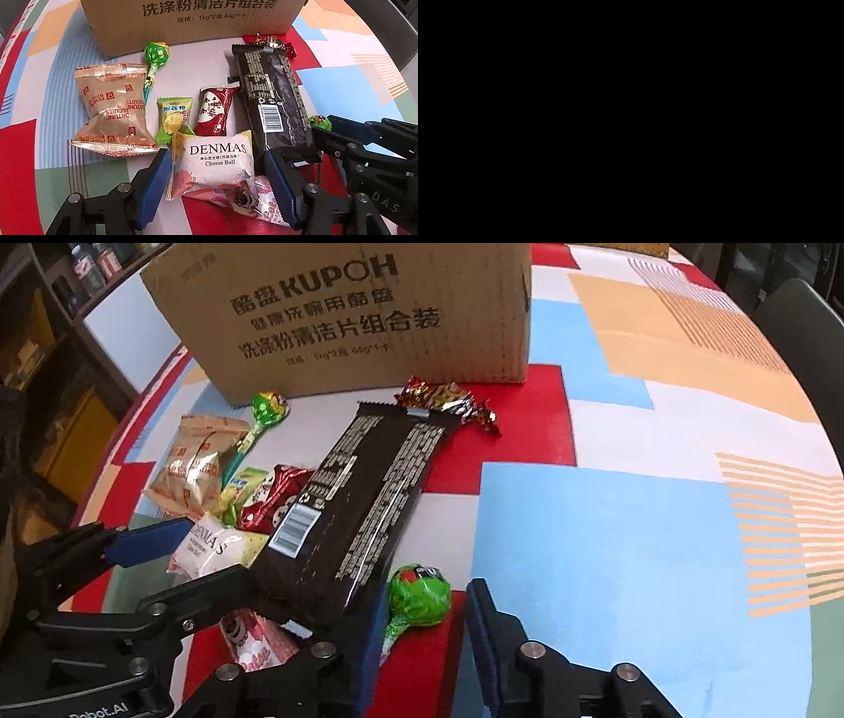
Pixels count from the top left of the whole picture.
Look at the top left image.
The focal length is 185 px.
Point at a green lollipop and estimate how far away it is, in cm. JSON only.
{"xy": [320, 122], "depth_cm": 14.6}
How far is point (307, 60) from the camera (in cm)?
21.3
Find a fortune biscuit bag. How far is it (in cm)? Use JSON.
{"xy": [112, 111], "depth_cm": 11.2}
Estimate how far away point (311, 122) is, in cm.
15.0
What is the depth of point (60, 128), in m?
0.128
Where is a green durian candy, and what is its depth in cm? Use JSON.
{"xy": [173, 120], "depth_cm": 13.7}
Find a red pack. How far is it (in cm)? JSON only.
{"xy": [217, 111], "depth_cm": 14.1}
